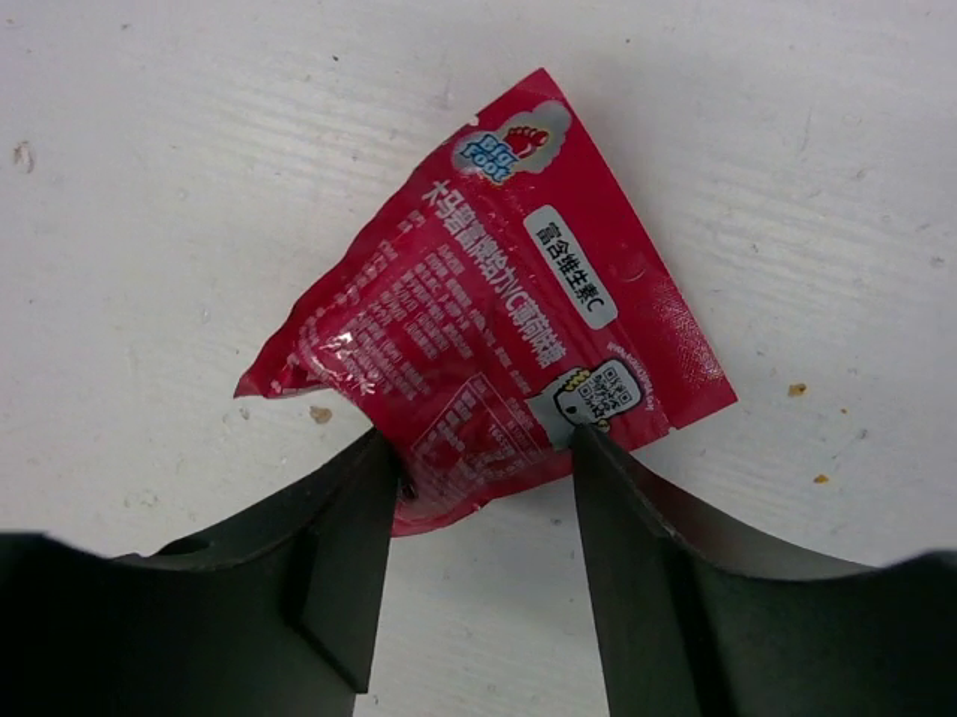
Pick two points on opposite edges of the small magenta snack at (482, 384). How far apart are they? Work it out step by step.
Physical span ≈ 7.0 cm
Endpoints: (380, 211), (541, 483)
Span in pixels = sqrt((541 - 380)^2 + (483 - 211)^2) = 316 px
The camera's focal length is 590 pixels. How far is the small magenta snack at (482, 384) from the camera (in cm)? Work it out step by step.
Depth = focal length * physical span / span in pixels = 590 * 7.0 / 316 = 13.1 cm
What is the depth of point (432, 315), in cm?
11.8
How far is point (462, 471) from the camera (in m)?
0.132
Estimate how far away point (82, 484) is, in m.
0.185
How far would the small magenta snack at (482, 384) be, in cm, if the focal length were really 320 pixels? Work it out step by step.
Depth = focal length * physical span / span in pixels = 320 * 7.0 / 316 = 7.1 cm
